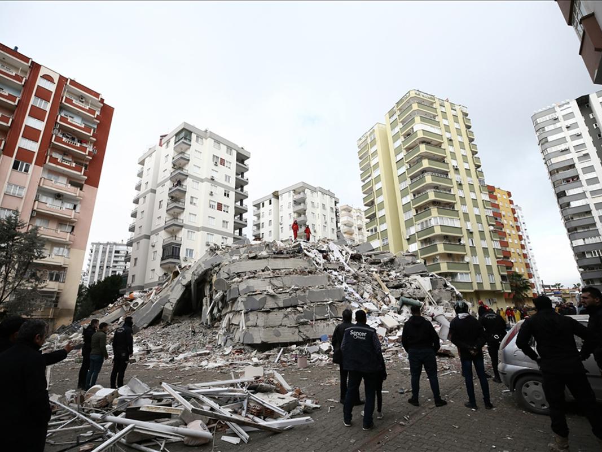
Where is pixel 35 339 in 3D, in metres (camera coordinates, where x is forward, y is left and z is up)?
(2.74, 2.60, -1.10)

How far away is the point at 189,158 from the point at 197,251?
13.0 m

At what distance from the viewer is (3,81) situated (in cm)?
2631

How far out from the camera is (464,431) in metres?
4.19

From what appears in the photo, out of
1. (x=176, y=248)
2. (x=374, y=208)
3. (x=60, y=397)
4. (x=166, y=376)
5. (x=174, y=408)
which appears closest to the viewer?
(x=174, y=408)

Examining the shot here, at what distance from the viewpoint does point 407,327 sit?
207 inches

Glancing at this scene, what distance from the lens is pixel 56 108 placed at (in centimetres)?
2913

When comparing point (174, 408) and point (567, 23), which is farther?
point (567, 23)

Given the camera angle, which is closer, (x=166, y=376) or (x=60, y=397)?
(x=60, y=397)

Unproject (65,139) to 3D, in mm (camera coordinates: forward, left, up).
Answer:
(29981, 25179, 9261)

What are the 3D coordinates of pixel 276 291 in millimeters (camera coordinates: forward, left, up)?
(12352, 1076, -2825)

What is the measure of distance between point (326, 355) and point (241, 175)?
132 feet

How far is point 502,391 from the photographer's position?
19.8ft

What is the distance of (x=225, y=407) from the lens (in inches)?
189

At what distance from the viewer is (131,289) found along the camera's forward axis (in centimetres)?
3600

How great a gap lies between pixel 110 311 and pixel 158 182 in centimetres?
2617

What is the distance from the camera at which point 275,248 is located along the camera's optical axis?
17246mm

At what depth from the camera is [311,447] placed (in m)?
3.87

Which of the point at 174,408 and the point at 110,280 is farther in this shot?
the point at 110,280

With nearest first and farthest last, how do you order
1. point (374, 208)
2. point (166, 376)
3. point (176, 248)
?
1. point (166, 376)
2. point (176, 248)
3. point (374, 208)

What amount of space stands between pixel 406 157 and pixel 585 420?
39339 mm

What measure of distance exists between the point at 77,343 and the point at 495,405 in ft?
57.1

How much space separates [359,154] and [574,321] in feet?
160
